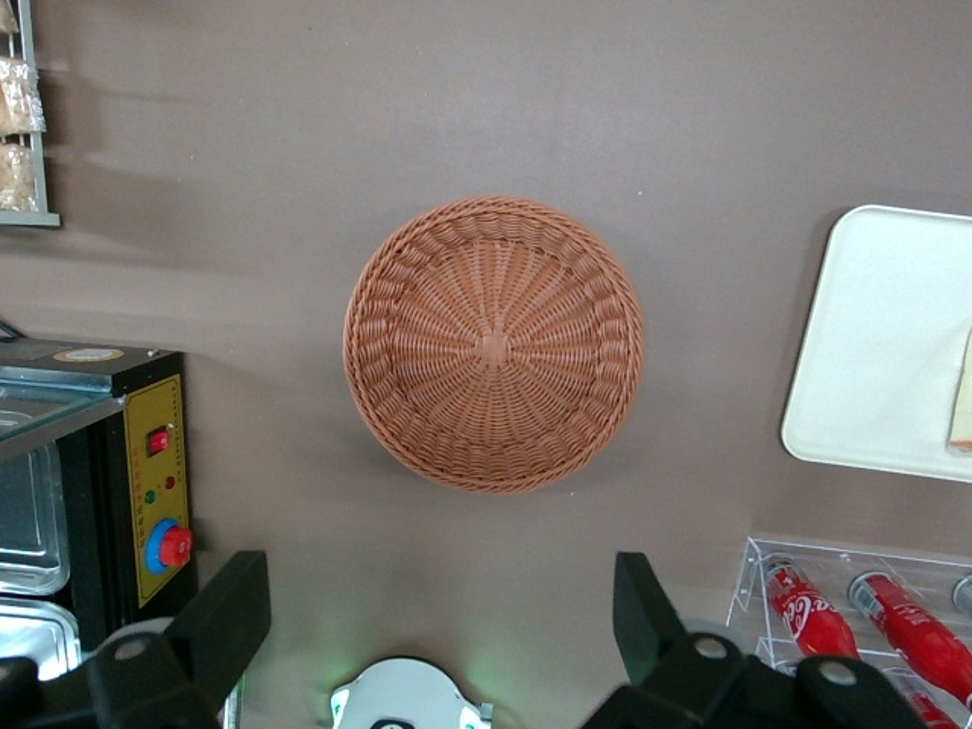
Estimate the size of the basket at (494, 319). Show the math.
Physical size ~ 28.9 cm
Edge pixels: (343, 345), (641, 345)
Size in the image = 641 - 343 = 298 px
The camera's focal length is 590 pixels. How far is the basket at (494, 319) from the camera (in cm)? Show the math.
Distance from the camera = focal length * physical size / size in the image = 590 * 28.9 / 298 = 57.2 cm
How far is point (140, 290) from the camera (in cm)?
63.8
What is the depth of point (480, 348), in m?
0.616
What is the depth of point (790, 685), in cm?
10.0
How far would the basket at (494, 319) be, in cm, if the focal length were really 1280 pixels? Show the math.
Distance from the camera = focal length * physical size / size in the image = 1280 * 28.9 / 298 = 124.1 cm
